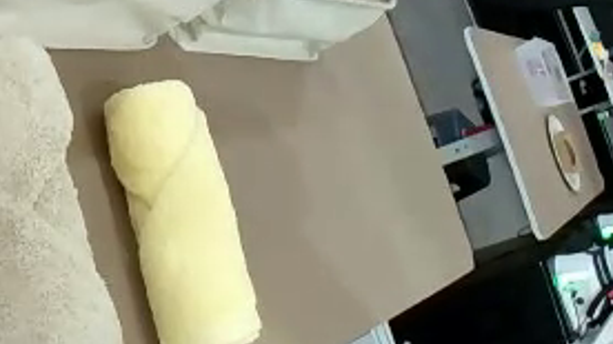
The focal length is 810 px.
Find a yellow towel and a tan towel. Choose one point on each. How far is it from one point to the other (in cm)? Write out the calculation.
Yellow towel: pixel (185, 225), depth ≈ 58.0 cm
Tan towel: pixel (14, 209), depth ≈ 42.8 cm
Gap in the image plane ≈ 7.7 cm
Depth gap = 58.0 - 42.8 = 15.2 cm
Total distance = sqrt(gap in the image plane^2 + depth gap^2) = sqrt(7.7^2 + 15.2^2) = 17.0 cm
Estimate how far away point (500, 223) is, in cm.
295.3
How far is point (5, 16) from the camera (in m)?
0.532
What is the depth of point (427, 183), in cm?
116.2
